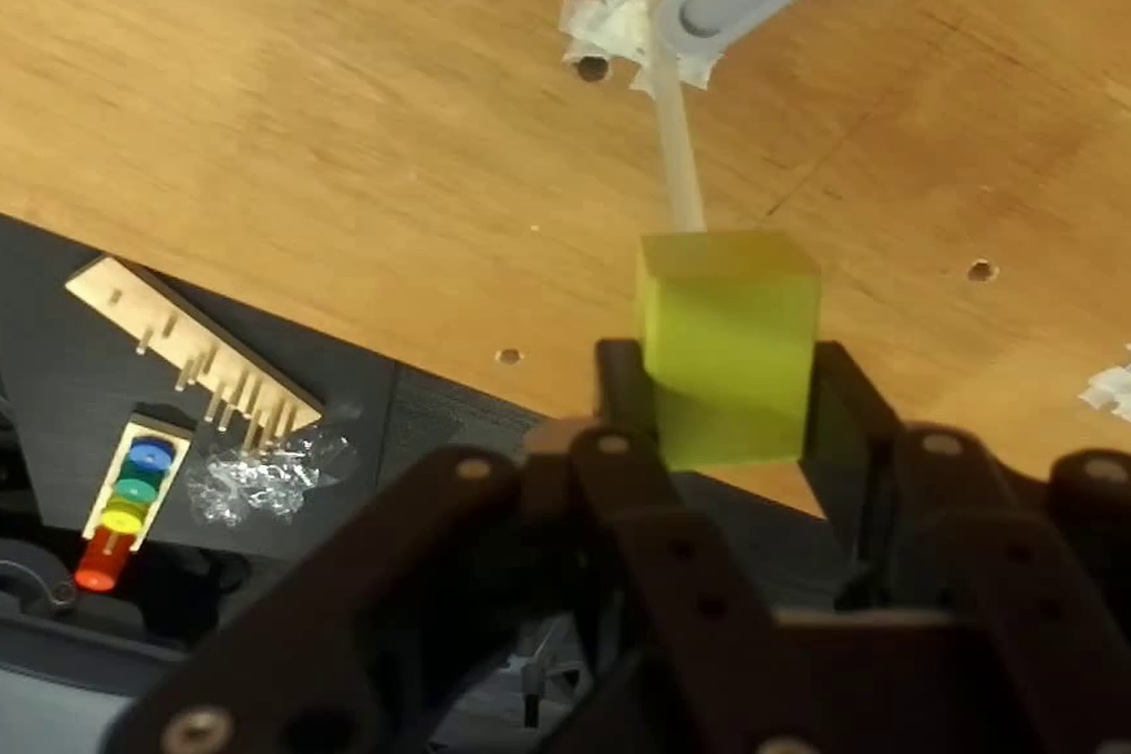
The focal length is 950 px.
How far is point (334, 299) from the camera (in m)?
0.350
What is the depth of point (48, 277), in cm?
69.1
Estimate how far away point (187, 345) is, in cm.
72.0
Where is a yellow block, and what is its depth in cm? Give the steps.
Pixel: (735, 353)
Endpoints: (727, 231), (735, 464)
Size in the image = sqrt((735 - 727)**2 + (464 - 231)**2) = 233 px
Actual size ~ 4.0 cm
Distance from the camera = focal length * actual size / size in the image = 950 * 4.0 / 233 = 16.3 cm
